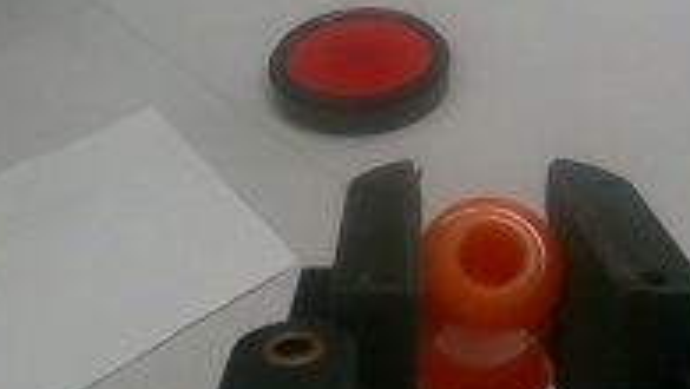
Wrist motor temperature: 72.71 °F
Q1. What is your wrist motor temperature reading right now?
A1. 72.71 °F

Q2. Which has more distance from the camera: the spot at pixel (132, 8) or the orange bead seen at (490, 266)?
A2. The spot at pixel (132, 8)

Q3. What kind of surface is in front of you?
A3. It is a plain, light grey surface, like a tabletop.

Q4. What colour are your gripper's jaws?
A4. My gripper's jaws are black.

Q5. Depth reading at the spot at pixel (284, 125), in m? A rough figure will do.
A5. 0.29 m

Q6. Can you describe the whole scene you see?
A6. My dark gripper jaws are at the bottom of the view, with a glossy orange, rounded object with a round opening or recess between them. Beyond them, a round red disc with a dark rim sits on a light grey surface, and a white sheet that looks like paper lies to the left.

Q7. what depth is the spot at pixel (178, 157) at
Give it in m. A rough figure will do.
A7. 0.28 m

